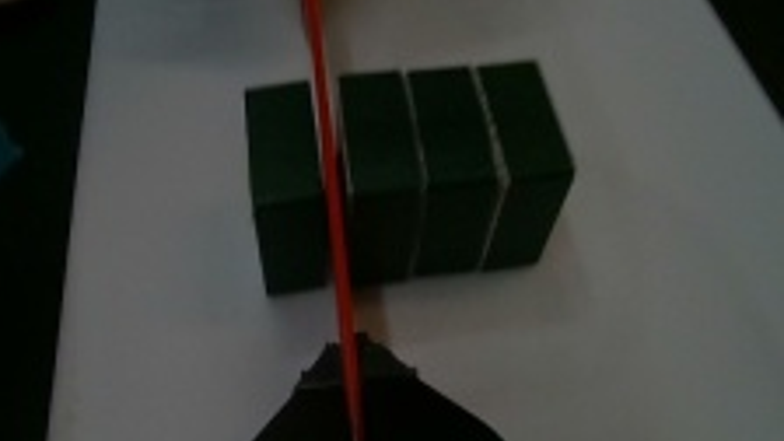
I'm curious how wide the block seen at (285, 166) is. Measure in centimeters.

1.8 cm

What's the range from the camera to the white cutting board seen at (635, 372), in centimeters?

16.1 cm

